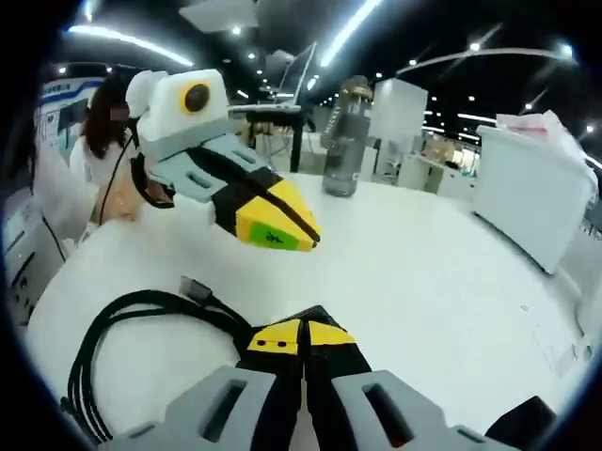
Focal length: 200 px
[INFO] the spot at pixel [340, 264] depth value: 19.9 cm
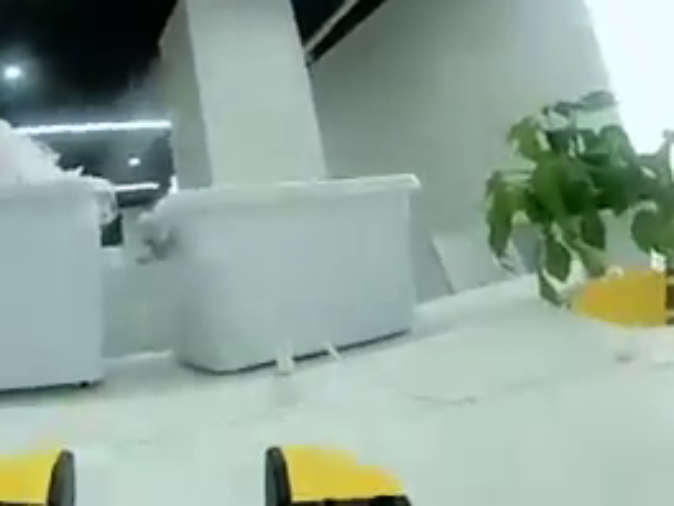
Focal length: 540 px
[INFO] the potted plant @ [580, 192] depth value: 79.3 cm
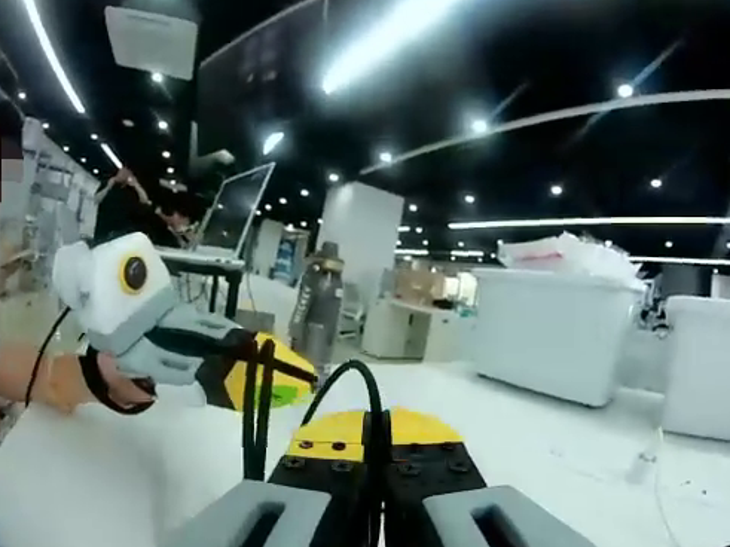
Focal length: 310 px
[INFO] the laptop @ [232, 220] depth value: 76.0 cm
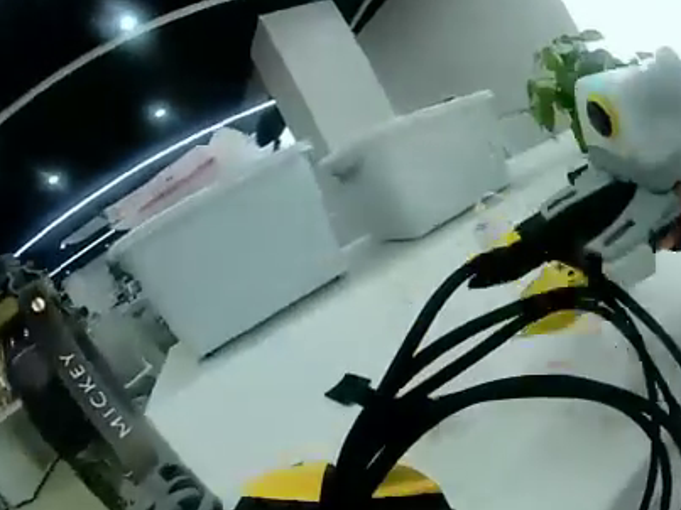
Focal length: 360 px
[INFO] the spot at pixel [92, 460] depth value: 14.2 cm
